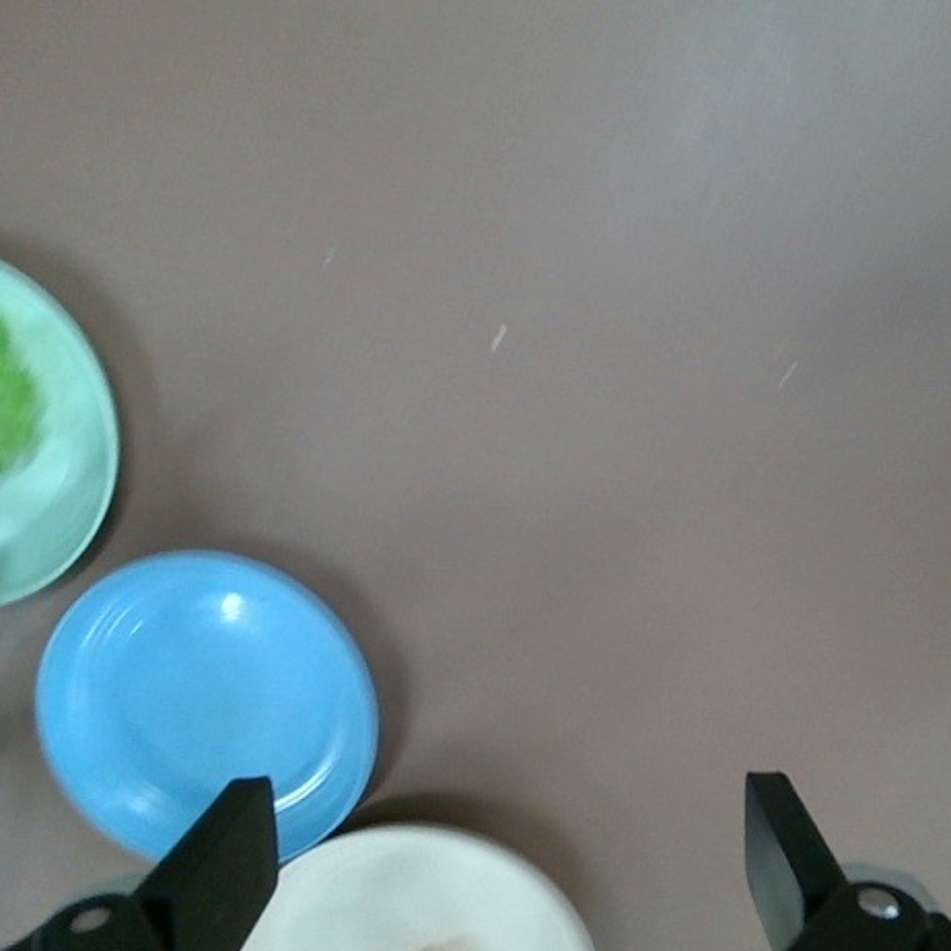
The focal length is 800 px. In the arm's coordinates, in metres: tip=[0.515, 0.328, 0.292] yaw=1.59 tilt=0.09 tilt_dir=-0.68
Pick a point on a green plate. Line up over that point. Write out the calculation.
Green plate: pixel (38, 515)
Going straight down, the gripper lands at: (570, 505)
Error right in the image ≈ -0.292 m
Error up in the image ≈ 0.003 m
Image right, in the arm's axes = (cos(yaw), sin(yaw)) = (cos(1.59), sin(1.59)) = (-0.019, 1.000)
Image up, in the arm's axes = (-sin(yaw), cos(yaw)) = (-1.000, -0.019)
Move = error right × image right + error up × image up = -0.292 × (-0.019, 1.000) + 0.003 × (-1.000, -0.019) = (0.003, -0.292) m
Target = tip + move = (0.515, 0.328) + (0.003, -0.292) = (0.518, 0.036) m
Distance to move = √(0.003² + (-0.292)²) = 0.292 m
Lined up before the move (within 0.02 m)? 0.292 ≥ 0.02, so no
